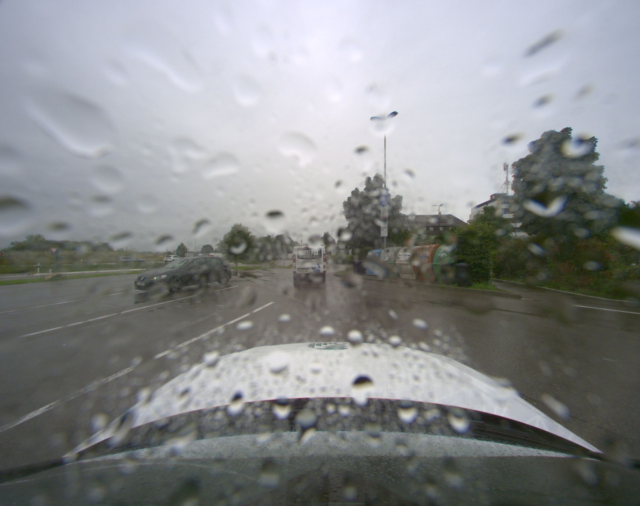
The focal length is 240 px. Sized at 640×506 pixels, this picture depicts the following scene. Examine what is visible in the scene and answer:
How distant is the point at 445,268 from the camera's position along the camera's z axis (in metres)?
10.00

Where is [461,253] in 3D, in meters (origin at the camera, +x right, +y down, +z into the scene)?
(5.72, 0.06, 10.03)

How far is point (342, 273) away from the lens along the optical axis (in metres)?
16.7

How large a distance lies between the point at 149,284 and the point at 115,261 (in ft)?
143

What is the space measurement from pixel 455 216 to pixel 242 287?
6744 centimetres

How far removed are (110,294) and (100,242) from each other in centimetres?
6837

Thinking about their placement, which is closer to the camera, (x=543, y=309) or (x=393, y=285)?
(x=543, y=309)

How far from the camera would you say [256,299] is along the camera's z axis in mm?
7962

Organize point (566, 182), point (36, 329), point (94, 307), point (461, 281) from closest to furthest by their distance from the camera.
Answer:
1. point (36, 329)
2. point (94, 307)
3. point (461, 281)
4. point (566, 182)

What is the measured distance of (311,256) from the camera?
1568 cm

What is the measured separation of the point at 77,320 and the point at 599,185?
18.3 meters

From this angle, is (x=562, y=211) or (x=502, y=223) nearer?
(x=562, y=211)

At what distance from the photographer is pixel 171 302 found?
25.2 feet

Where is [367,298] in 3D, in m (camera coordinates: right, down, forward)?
(1.42, 1.53, 7.95)

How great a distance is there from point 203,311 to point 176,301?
2125 millimetres

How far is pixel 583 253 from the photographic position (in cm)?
1038

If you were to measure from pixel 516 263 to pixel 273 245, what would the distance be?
157 ft

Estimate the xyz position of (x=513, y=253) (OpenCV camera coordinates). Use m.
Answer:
(11.57, 0.10, 14.67)

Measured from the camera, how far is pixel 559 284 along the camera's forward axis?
35.3ft

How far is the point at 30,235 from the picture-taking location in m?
54.2

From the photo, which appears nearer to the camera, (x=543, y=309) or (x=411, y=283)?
(x=543, y=309)

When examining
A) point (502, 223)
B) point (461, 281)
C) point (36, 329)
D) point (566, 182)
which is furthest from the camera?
point (502, 223)

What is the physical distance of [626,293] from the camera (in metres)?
7.13
